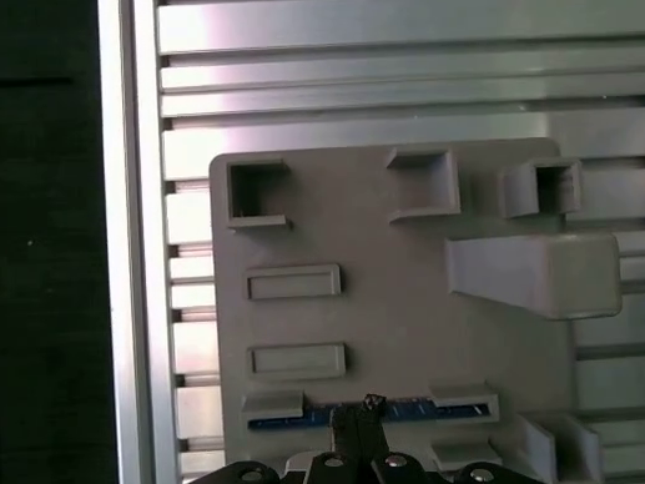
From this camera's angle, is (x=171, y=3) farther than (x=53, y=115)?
No

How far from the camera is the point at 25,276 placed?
112.2 centimetres

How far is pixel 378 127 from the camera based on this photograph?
12.10 inches

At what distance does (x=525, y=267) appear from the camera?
17.4 centimetres

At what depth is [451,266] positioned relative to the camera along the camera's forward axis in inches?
11.74

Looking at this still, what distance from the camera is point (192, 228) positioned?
1.002ft

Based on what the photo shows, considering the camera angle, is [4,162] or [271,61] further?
[4,162]

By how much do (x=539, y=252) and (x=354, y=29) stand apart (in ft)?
0.675

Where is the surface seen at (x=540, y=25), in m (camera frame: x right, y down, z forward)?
(0.139, -0.138, 0.310)

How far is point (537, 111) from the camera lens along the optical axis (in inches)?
12.20

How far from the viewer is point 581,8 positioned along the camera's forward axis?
31.0 centimetres

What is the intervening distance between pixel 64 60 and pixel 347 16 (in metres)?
1.083

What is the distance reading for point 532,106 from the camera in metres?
0.311

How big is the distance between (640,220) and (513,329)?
110 mm

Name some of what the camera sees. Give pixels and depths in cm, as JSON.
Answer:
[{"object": "grey block", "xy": [533, 276], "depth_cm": 16.7}]

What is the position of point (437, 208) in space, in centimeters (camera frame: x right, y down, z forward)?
(6.1, -1.8, 26.2)

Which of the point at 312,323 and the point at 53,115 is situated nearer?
the point at 312,323

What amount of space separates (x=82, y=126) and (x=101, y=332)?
474 mm
